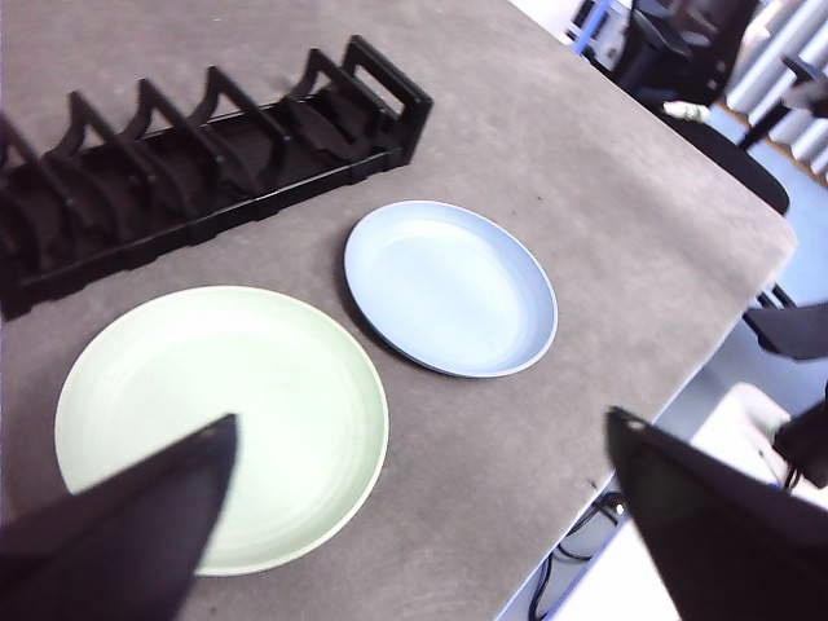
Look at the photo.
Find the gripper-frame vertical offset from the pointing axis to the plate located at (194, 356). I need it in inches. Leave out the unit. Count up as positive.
-4.0
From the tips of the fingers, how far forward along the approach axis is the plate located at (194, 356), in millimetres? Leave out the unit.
259
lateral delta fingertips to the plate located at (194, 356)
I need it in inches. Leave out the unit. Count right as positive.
-6.3
